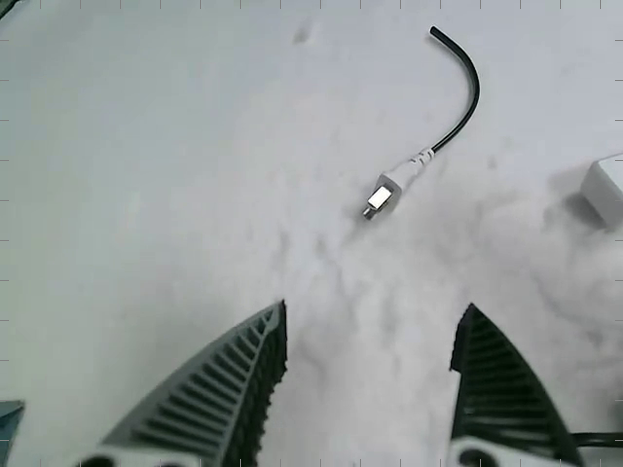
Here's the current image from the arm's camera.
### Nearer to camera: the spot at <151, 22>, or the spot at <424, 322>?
spot at <424, 322>

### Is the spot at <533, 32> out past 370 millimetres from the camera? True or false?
false

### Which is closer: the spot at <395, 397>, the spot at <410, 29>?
spot at <395, 397>

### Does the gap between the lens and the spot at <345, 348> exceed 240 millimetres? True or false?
false

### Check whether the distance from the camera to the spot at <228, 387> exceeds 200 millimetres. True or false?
false

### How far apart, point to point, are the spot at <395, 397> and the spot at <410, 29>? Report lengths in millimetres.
200

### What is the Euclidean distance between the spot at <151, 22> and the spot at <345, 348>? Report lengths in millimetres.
265

